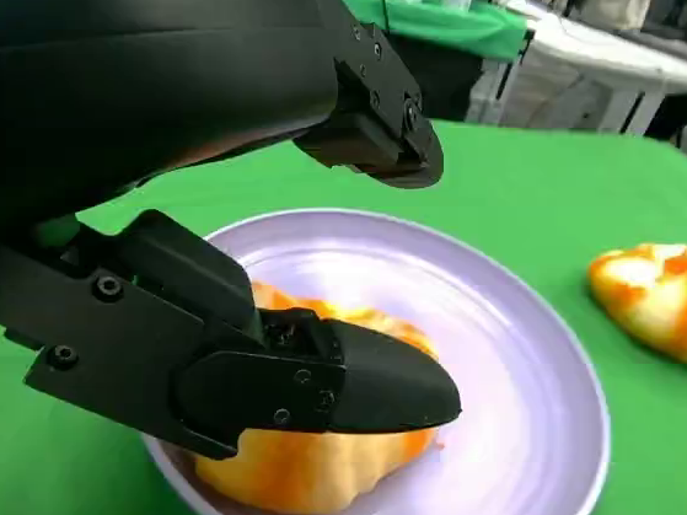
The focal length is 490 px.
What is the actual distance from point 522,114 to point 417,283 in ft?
10.27

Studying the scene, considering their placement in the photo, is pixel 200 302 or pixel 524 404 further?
pixel 524 404

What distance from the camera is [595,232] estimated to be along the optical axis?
1.274ft

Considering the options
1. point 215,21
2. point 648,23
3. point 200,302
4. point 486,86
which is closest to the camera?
point 215,21

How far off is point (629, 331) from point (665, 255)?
70mm

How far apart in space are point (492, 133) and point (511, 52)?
1.257 feet

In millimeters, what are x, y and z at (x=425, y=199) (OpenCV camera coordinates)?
(66, -46, 386)

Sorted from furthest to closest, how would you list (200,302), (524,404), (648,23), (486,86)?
(648,23), (486,86), (524,404), (200,302)

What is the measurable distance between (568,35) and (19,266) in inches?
48.68

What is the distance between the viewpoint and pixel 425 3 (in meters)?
0.82

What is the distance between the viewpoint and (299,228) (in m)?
0.28

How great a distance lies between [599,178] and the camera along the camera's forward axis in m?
0.50

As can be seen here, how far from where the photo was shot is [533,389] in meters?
0.22

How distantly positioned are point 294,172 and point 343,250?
0.414 feet

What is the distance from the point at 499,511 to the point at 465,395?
0.05 metres

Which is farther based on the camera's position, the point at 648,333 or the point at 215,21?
the point at 648,333

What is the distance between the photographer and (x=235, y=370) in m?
0.09

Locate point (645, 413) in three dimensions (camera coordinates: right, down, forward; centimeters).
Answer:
(14.5, 7.5, 23.0)

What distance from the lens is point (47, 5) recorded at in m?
0.05

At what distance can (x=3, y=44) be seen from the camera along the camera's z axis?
0.170ft

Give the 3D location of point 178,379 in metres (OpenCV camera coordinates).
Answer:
(-0.028, 0.021, 0.084)

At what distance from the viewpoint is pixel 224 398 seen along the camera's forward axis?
3.46 inches

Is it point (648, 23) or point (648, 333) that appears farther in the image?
point (648, 23)
